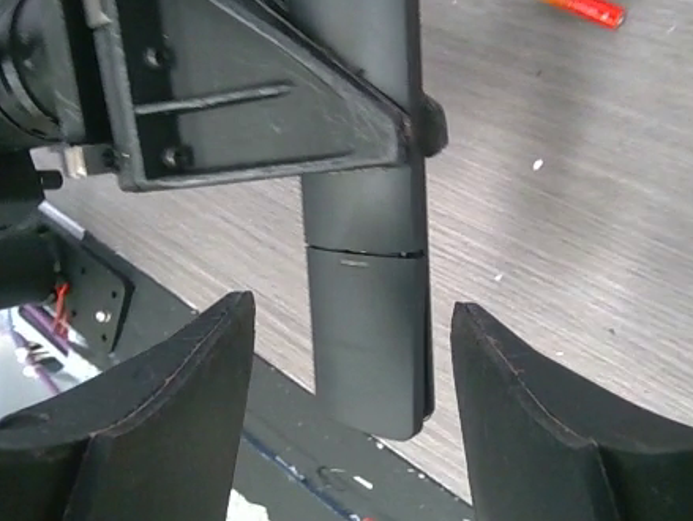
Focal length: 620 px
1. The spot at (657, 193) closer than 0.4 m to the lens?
yep
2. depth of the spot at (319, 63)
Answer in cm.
15.8 cm
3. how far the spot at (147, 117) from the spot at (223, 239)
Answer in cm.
24.9 cm
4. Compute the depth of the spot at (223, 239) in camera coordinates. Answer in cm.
42.5 cm
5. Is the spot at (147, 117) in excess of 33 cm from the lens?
nope
